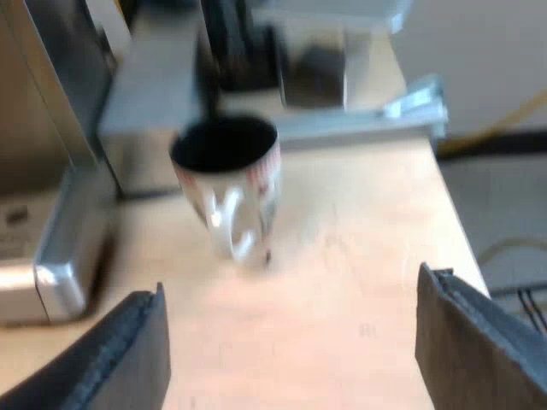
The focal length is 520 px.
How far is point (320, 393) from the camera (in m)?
0.342
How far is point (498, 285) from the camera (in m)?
1.292
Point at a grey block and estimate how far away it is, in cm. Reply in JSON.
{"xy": [155, 102], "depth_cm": 48.4}
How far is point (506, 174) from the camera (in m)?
1.569
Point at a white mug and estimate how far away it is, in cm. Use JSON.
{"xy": [232, 179], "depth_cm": 35.9}
